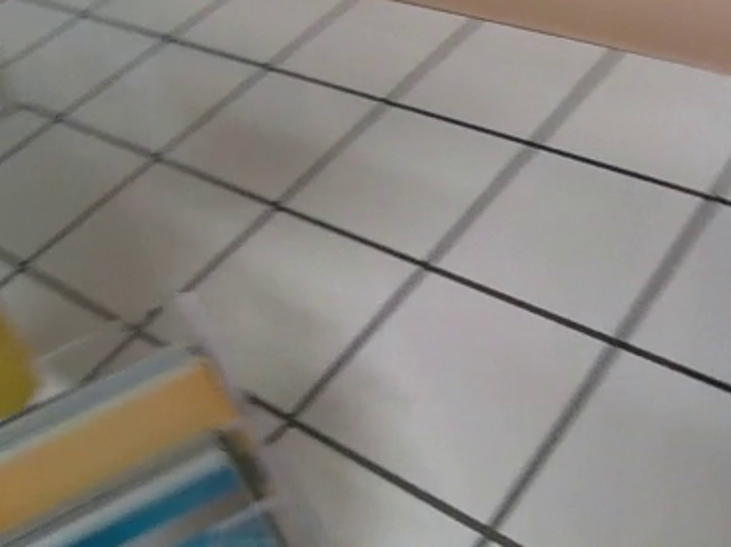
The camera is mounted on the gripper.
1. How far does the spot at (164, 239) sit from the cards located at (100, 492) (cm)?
approximately 20.1 cm
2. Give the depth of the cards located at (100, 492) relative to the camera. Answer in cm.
approximately 25.3 cm
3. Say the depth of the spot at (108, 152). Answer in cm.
approximately 50.2 cm
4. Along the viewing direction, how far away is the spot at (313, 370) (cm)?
approximately 34.7 cm
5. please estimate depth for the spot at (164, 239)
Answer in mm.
approximately 432 mm
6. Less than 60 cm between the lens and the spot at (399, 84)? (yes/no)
yes
